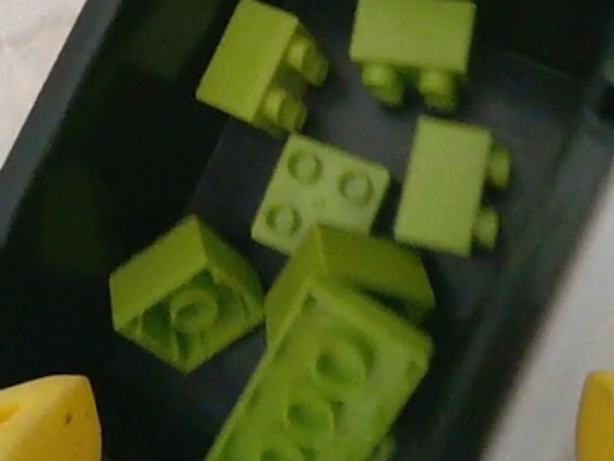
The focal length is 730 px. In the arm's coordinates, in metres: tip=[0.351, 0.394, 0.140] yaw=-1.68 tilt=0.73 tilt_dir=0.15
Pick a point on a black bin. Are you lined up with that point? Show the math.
Black bin: pixel (47, 177)
Going straight down, the gripper lands at: (406, 370)
Error right in the image ≈ -0.078 m
Error up in the image ≈ 0.043 m
Image right, in the arm's axes = (cos(yaw), sin(yaw)) = (cos(-1.68), sin(-1.68)) = (-0.109, -0.994)
Image up, in the arm's axes = (-sin(yaw), cos(yaw)) = (0.994, -0.109)
Move = error right × image right + error up × image up = -0.078 × (-0.109, -0.994) + 0.043 × (0.994, -0.109) = (0.051, 0.073) m
New position = tip + move = (0.351, 0.394) + (0.051, 0.073) = (0.402, 0.467) m
Length of the move = √(0.051² + 0.073²) = 0.089 m
Lined up (within 0.02 m)? 0.089 ≥ 0.02, so no
